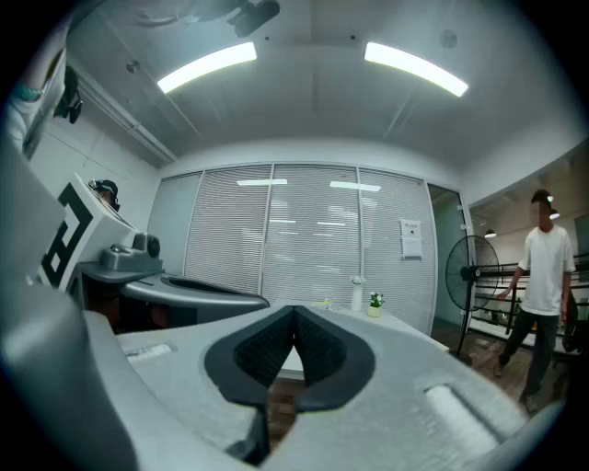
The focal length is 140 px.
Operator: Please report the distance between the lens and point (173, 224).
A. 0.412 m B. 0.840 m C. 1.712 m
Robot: C
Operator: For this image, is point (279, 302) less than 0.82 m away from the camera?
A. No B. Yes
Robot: A
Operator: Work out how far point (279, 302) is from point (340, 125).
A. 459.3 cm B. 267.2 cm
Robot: B
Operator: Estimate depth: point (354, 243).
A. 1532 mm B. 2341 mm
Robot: A
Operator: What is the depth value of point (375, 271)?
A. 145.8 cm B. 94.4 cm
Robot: A
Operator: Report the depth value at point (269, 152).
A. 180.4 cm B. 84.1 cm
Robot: A
